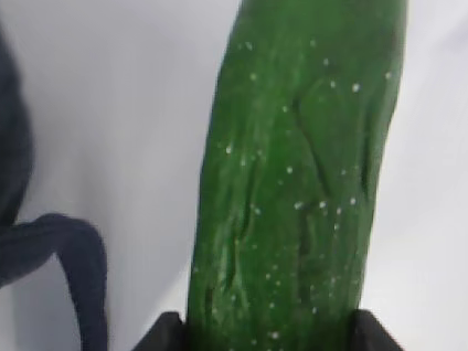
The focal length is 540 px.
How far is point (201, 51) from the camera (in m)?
0.202
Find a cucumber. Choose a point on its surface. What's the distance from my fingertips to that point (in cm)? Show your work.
Where the fingertips would meet: pixel (263, 347), depth ≈ 12.1 cm
Cucumber: pixel (306, 96), depth ≈ 9.5 cm
Ahead = object depth − fingertip depth = 9.5 − 12.1 = -2.6 cm
Right of the fingertips ≈ 0.8 cm
Down from the fingertips ≈ -4.9 cm
Distance = √(ahead² + right² + down²) = √((-2.6)² + 0.8² + (-4.9)²) = 5.6 cm
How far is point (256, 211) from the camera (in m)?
0.095
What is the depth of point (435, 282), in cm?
18.6
